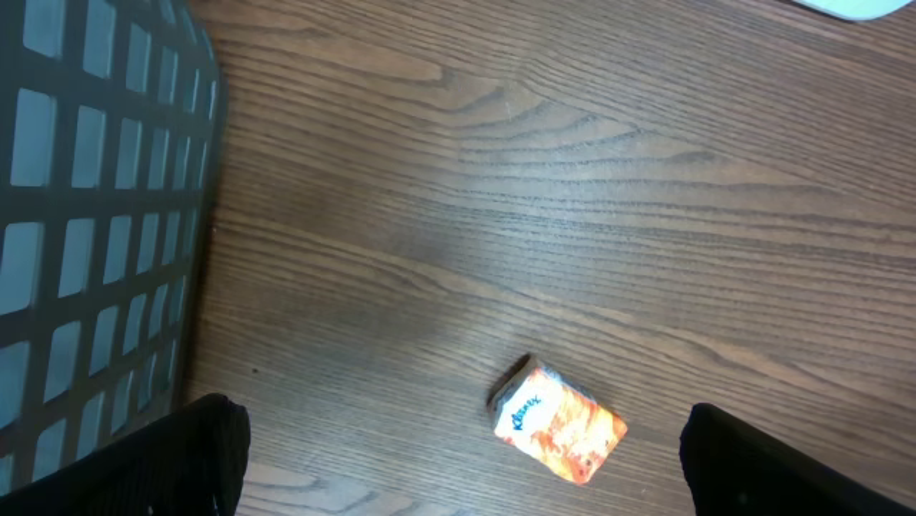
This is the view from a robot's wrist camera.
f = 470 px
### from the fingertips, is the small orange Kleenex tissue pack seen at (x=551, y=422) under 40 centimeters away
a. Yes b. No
a

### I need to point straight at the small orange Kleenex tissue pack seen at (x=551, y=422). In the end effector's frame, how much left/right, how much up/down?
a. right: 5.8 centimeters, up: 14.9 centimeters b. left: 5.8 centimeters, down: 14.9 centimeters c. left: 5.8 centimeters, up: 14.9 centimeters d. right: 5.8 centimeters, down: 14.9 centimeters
d

